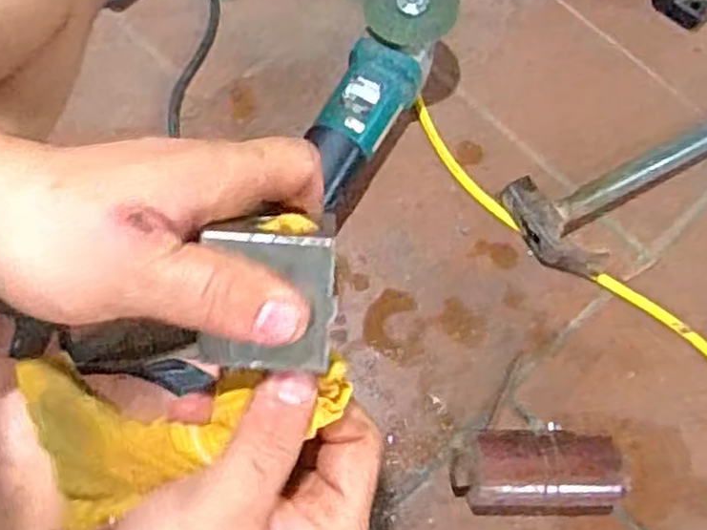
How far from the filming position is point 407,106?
72.5 centimetres

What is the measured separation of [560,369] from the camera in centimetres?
67.4

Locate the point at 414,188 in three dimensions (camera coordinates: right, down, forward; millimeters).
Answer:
(58, -74, 731)

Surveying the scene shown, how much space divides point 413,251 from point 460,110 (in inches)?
6.56

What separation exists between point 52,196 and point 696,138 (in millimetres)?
662

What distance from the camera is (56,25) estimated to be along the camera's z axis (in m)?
0.351

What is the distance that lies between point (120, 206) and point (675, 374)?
1.885ft

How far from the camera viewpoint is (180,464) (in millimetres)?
289

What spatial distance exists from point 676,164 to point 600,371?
219 millimetres

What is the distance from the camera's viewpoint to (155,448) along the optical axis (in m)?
0.293

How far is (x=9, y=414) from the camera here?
47.6 cm

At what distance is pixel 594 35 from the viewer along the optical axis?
31.56 inches

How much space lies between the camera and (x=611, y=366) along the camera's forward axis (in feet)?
2.224

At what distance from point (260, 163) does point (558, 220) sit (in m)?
0.454

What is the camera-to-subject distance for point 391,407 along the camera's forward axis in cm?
64.2

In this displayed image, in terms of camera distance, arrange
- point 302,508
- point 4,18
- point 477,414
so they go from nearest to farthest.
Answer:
1. point 302,508
2. point 4,18
3. point 477,414

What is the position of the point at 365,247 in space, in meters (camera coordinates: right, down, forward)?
(0.011, -0.016, 0.704)

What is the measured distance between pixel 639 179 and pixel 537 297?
15.3 cm

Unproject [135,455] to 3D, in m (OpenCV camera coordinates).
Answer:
(-0.087, 0.076, 0.292)

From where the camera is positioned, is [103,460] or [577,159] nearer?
[103,460]

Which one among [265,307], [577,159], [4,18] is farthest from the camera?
[577,159]

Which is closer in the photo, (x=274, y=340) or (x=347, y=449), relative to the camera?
(x=274, y=340)

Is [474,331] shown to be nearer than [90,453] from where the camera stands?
No
